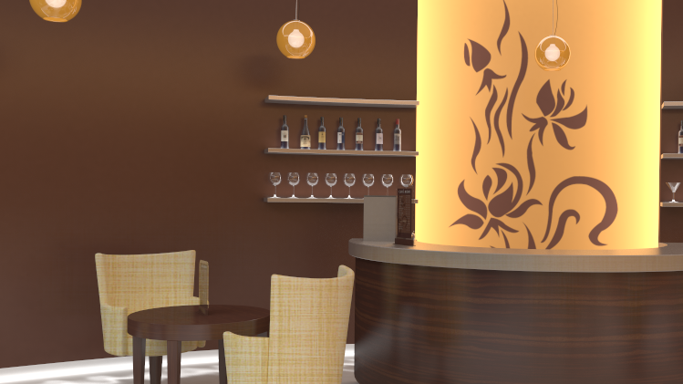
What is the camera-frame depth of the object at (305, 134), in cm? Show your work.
Opposite edges: (306, 115), (305, 149)
Physical span parallel to the image plane: about 30.0 cm
Apparent span = sqrt((306 - 305)^2 + (149 - 115)^2) = 34 px
Focal length: about 810 px
Distance = focal length * physical span / apparent span = 810 * 30.0 / 34 = 714.7 cm
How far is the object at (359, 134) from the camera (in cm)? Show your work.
Opposite edges: (359, 118), (359, 150)
Physical span parallel to the image plane: about 29.1 cm
Apparent span = 150 - 118 = 32 px
Distance = focal length * physical span / apparent span = 810 * 29.1 / 32 = 736.6 cm
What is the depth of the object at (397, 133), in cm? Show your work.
Opposite edges: (397, 119), (397, 151)
Physical span parallel to the image plane: about 29.0 cm
Apparent span = 151 - 119 = 32 px
Distance = focal length * physical span / apparent span = 810 * 29.0 / 32 = 734.1 cm
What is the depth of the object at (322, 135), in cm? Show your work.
Opposite edges: (321, 116), (321, 150)
Physical span parallel to the image plane: about 29.6 cm
Apparent span = 150 - 116 = 34 px
Distance = focal length * physical span / apparent span = 810 * 29.6 / 34 = 705.2 cm
